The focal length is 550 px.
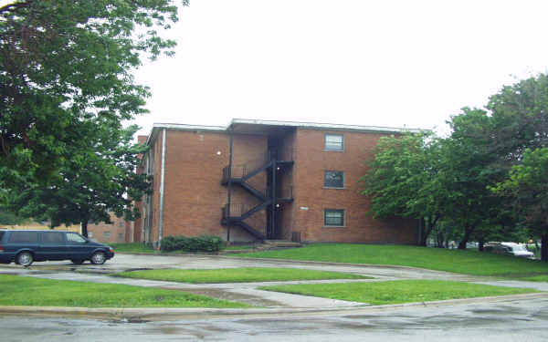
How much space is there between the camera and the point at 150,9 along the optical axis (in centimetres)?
1686

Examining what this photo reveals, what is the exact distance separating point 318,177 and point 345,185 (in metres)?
2.06

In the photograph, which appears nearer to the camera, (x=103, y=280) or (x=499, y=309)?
(x=499, y=309)

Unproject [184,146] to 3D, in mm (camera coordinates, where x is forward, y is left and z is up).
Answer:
(37344, 6140, 1683)

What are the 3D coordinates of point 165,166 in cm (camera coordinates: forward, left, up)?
(3691, 730, 31)

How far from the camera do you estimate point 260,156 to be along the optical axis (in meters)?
39.5

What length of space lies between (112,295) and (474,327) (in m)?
7.48

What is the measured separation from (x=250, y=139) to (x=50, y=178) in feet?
84.6

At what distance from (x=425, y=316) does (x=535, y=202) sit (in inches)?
648

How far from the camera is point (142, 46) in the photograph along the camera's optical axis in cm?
1719

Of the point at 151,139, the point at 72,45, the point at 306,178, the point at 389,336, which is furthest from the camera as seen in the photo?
the point at 151,139

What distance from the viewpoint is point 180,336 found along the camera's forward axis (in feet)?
26.0

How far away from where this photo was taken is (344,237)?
36.7 meters

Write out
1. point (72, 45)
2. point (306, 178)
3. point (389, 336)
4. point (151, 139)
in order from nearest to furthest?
point (389, 336) → point (72, 45) → point (306, 178) → point (151, 139)

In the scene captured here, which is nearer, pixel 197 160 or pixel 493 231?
pixel 197 160

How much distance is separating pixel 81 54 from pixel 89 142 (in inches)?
120

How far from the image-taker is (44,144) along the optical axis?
43.1 feet

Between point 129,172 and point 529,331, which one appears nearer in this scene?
point 529,331

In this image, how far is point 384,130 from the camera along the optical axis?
125 feet

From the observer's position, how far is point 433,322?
378 inches

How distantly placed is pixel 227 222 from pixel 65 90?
23.0 meters

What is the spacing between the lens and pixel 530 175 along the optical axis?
22.8 metres

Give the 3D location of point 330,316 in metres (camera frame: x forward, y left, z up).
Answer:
(10.56, -1.08, -2.80)
